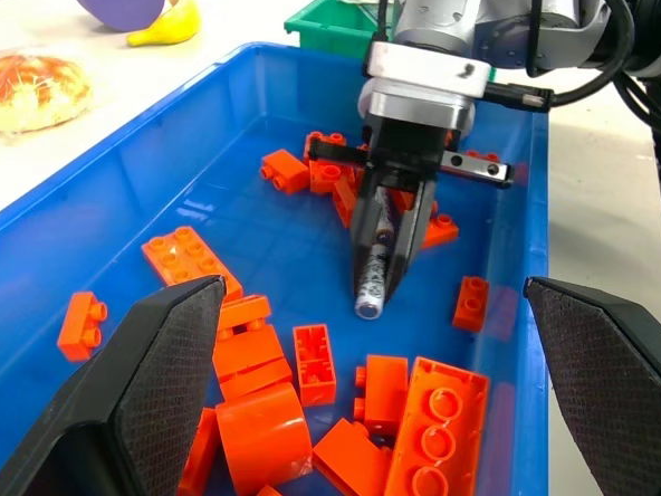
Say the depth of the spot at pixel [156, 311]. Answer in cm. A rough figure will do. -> Close to 7 centimetres.
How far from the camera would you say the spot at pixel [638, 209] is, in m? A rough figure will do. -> Estimated at 0.32 metres.
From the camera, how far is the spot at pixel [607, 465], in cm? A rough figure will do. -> The depth is 7 centimetres.
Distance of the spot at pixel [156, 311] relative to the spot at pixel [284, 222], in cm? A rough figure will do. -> I'd say 21 centimetres.
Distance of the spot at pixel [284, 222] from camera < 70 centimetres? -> Yes.
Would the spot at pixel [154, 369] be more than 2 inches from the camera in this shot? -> Yes.
